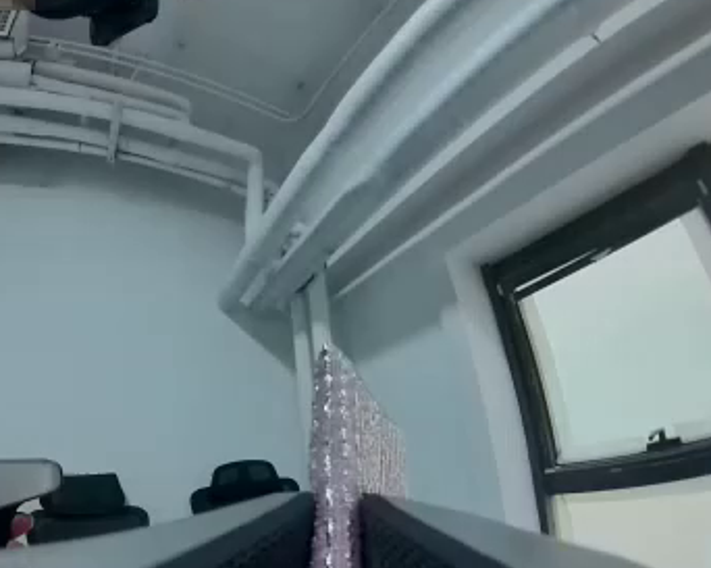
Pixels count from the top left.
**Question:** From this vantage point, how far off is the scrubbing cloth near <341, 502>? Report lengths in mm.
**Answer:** 90 millimeters.

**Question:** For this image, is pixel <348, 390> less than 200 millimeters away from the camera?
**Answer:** yes

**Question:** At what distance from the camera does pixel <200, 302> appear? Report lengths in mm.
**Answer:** That's 1676 millimeters.

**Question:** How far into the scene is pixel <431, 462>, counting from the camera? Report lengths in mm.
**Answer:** Roughly 1050 millimeters from the viewpoint.

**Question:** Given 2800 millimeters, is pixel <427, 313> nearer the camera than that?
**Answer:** yes

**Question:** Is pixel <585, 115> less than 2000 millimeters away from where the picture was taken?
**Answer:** yes

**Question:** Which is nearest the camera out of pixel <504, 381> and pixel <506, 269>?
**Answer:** That's pixel <504, 381>.

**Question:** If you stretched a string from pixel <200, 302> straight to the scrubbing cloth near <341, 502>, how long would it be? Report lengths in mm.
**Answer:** Around 1815 millimeters.

